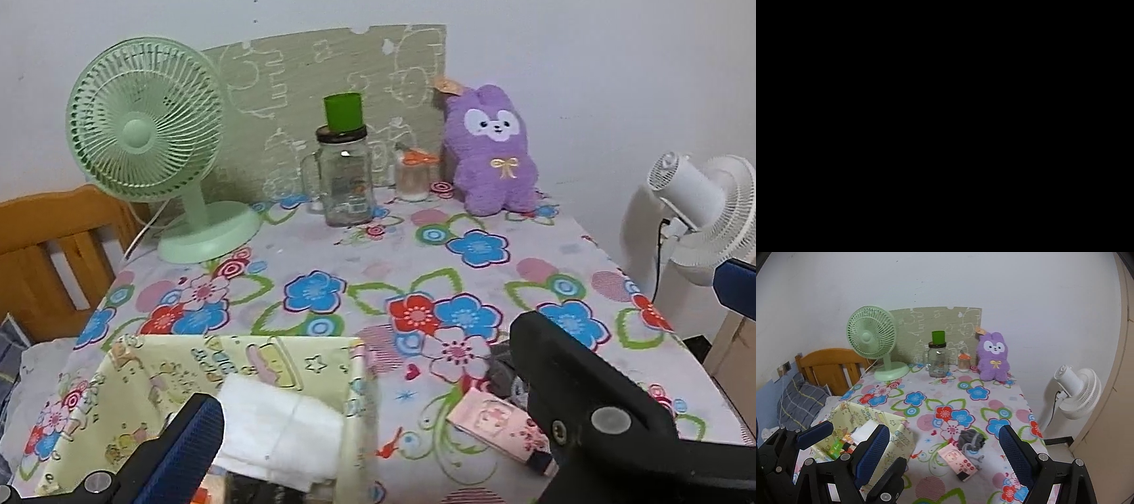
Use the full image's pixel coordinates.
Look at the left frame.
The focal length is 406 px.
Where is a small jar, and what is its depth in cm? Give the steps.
Location: (413, 175)
Endpoints: (395, 171), (436, 178)
Span in pixels = √((436 - 395)² + (178 - 171)²) = 42 px
Physical span ≈ 6.6 cm
Depth = focal length · physical span / span in pixels = 406 · 6.6 / 42 = 63.8 cm
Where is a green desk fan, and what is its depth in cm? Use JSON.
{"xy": [151, 133], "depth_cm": 38.5}
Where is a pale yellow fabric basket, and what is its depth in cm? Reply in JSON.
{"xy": [249, 370], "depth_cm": 27.0}
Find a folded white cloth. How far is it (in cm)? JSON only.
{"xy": [280, 429], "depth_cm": 22.8}
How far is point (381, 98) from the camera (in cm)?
62.3
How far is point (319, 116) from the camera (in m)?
0.628
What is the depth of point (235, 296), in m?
0.469
